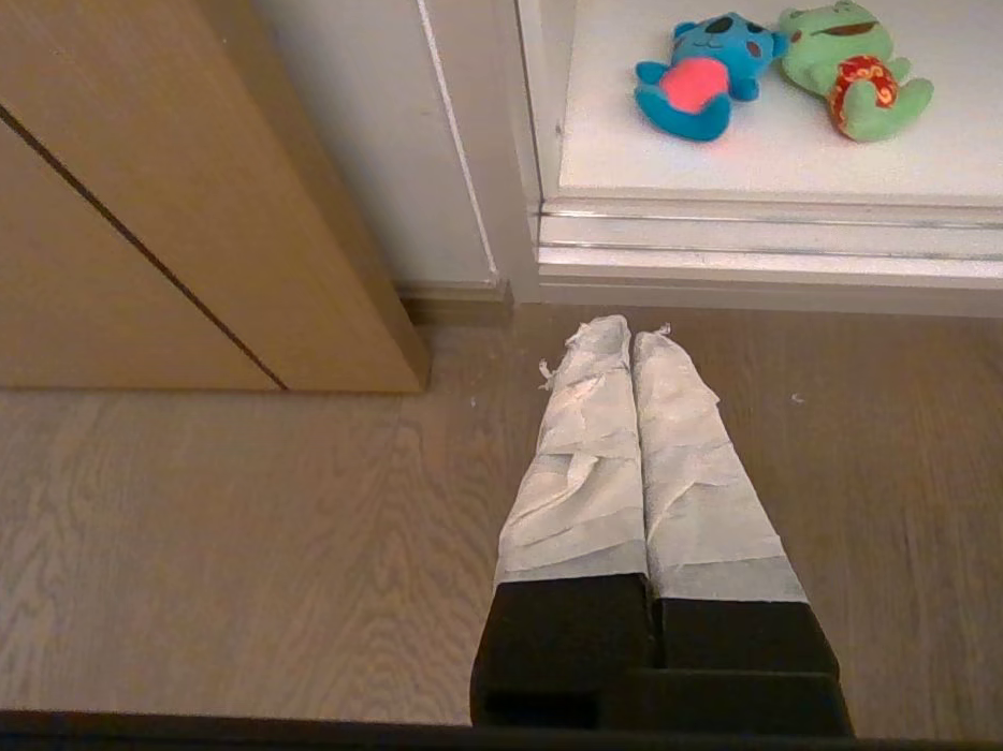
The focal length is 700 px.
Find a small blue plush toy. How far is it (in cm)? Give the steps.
Pixel: (725, 49)
Edge pixels: (655, 124), (753, 23)
Size in the image = √((753 − 655)² + (124 − 23)²) = 141 px
Real size ≈ 16.0 cm
Depth = focal length × real size ÷ size in the image = 700 × 16.0 ÷ 141 = 79.4 cm
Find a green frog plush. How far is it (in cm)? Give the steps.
Pixel: (840, 65)
Edge pixels: (819, 95), (885, 30)
Size in the image = √((885 − 819)² + (95 − 30)²) = 93 px
Real size ≈ 10.6 cm
Depth = focal length × real size ÷ size in the image = 700 × 10.6 ÷ 93 = 79.8 cm
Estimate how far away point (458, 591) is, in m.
0.721
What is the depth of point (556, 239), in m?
0.813
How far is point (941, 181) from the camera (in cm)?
80.0
